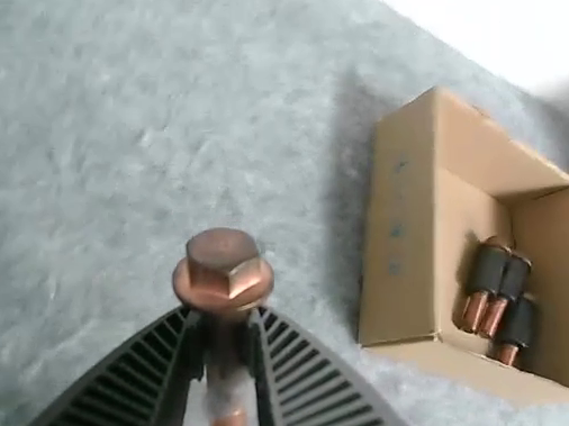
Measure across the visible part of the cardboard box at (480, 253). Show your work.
Real span ~ 16.5 cm
Edges: (472, 386), (490, 119)
Apparent span = sqrt((490 - 472)**2 + (386 - 119)**2) = 268 px
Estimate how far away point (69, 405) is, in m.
0.09
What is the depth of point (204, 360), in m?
0.12
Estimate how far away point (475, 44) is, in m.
0.42
